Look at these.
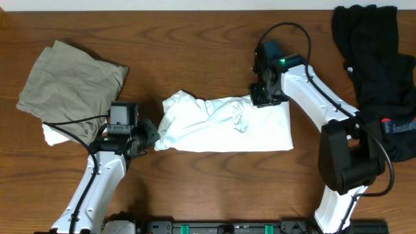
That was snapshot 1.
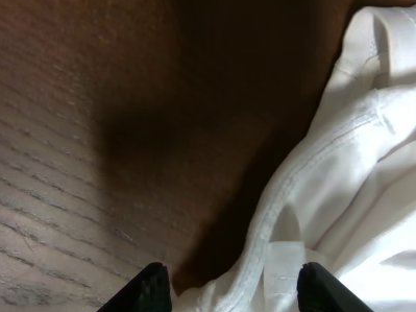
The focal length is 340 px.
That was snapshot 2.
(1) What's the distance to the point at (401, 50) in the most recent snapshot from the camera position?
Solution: 13.8 cm
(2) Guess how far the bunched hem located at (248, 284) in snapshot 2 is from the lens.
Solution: 12.0 cm
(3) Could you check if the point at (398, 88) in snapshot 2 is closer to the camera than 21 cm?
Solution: yes
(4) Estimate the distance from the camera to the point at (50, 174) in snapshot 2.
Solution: 13.7 cm
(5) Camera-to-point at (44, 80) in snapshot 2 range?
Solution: 13.2 cm
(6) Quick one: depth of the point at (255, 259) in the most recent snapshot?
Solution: 12.2 cm
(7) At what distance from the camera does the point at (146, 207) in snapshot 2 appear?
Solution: 14.7 cm
